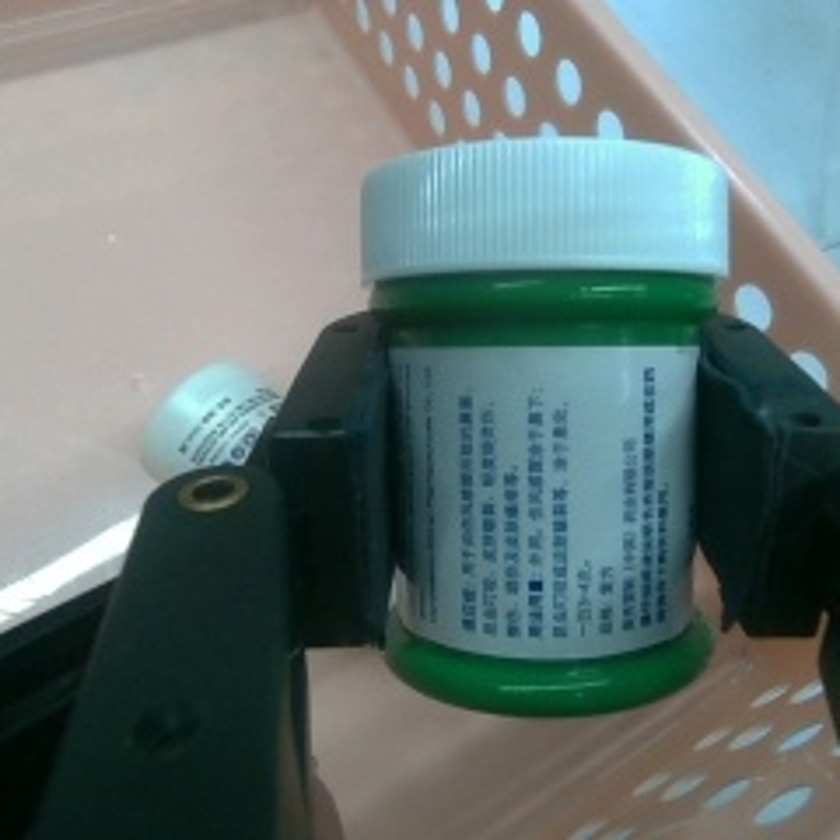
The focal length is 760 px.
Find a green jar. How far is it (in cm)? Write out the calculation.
Pixel: (516, 495)
Edges: (544, 141), (544, 715)
Apparent size = 715 - 141 = 574 px
Actual size ~ 6.0 cm
Distance from the camera = focal length * actual size / apparent size = 760 * 6.0 / 574 = 7.9 cm
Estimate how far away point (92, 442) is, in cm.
17.7
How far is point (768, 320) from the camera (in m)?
0.131
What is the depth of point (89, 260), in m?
0.198
